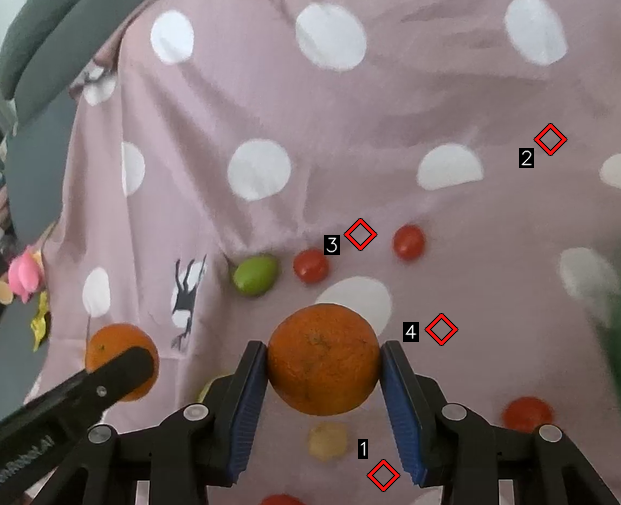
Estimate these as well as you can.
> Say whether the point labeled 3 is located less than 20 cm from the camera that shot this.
No
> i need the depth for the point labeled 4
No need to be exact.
22 cm
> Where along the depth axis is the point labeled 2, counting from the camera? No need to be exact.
26 cm
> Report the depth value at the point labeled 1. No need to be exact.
16 cm
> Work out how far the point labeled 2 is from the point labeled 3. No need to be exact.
23 cm
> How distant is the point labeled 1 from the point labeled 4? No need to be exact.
11 cm
